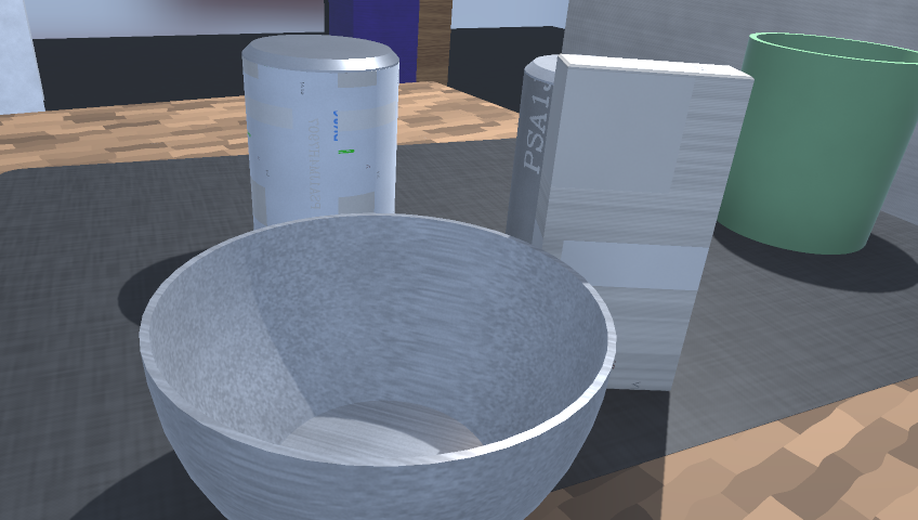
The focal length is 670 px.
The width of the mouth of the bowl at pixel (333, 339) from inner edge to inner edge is 4.9 inches.
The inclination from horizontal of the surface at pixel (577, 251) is 90°.
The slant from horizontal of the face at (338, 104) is 90°.
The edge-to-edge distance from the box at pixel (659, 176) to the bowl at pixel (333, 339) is 0.4 inches.
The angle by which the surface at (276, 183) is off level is 90°.
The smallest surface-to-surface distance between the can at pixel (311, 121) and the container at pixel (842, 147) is 8.8 inches.
